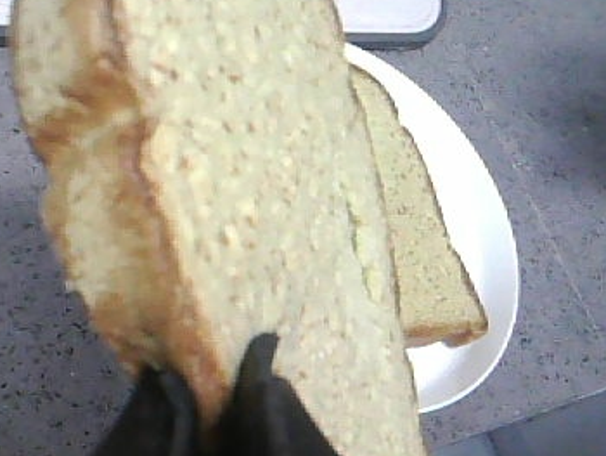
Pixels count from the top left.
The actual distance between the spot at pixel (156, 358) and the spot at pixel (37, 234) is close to 0.208 meters.
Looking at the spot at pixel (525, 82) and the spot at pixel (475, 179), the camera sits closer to the spot at pixel (475, 179).
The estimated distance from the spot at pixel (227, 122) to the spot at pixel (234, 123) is 0.002 meters.
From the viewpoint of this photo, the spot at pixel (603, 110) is 0.540 meters away.
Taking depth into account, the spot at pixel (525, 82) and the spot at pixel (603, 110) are 0.060 meters apart.
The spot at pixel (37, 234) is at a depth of 0.306 meters.
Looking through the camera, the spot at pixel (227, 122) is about 0.130 meters away.
